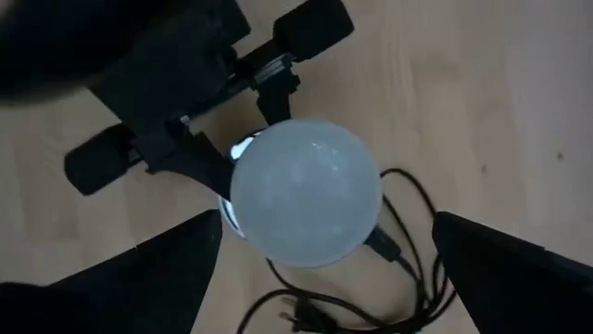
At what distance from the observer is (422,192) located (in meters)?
0.253

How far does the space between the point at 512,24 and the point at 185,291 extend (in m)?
0.325

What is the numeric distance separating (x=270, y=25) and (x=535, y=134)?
24.7 centimetres

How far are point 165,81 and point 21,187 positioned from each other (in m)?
0.220

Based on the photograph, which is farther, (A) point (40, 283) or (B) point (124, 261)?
(A) point (40, 283)

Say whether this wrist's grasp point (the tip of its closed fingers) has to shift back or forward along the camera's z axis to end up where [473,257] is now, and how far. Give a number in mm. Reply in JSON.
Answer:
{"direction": "back", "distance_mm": 24}

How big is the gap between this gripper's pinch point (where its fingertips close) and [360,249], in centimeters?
15.7

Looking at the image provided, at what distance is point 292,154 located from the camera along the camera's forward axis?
0.128 meters

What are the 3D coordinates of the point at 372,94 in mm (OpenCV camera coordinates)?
(63, -63, 257)

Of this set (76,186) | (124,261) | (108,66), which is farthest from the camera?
(76,186)

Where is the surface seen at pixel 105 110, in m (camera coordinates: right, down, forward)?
(-0.160, -0.048, 0.247)

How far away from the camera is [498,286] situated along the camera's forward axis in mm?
76

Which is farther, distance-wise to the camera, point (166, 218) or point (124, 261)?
point (166, 218)

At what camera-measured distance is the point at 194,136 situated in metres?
0.189

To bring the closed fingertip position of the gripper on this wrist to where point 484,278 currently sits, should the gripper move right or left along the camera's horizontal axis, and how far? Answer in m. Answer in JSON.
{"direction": "right", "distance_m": 0.040}

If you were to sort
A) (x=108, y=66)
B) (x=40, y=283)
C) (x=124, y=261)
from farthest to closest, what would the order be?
(x=40, y=283), (x=108, y=66), (x=124, y=261)

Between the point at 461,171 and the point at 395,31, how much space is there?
0.435 ft

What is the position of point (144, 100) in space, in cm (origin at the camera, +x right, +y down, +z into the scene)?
(-6.2, -2.7, 12.1)

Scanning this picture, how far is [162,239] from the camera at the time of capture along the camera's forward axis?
8.0 cm

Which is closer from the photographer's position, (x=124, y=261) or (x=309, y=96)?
(x=124, y=261)

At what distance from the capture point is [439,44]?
0.852ft

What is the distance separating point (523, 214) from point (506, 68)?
0.419 ft

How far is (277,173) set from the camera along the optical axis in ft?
0.421

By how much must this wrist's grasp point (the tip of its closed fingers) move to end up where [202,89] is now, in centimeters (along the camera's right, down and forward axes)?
(-4.9, -5.0, 1.2)

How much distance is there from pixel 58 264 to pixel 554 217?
413 millimetres

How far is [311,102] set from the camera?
0.255 meters

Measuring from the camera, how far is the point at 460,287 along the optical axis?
92 millimetres
